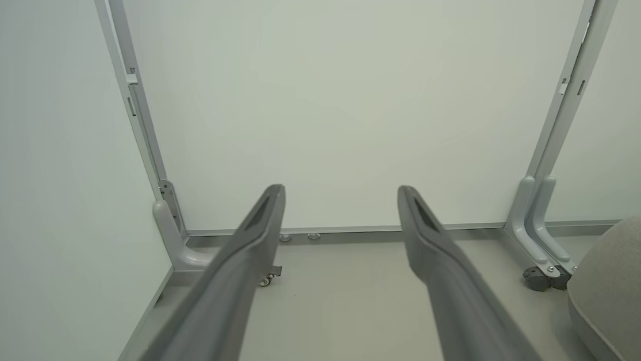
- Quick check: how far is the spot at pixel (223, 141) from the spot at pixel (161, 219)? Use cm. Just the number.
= 21.5
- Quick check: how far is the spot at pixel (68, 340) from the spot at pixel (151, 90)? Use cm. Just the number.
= 47.1
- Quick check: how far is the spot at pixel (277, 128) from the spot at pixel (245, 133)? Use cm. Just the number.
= 7.5
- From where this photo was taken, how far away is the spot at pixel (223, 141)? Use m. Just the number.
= 0.669
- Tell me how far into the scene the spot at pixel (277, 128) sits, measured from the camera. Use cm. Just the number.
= 65.8
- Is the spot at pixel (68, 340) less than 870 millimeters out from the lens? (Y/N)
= Y.
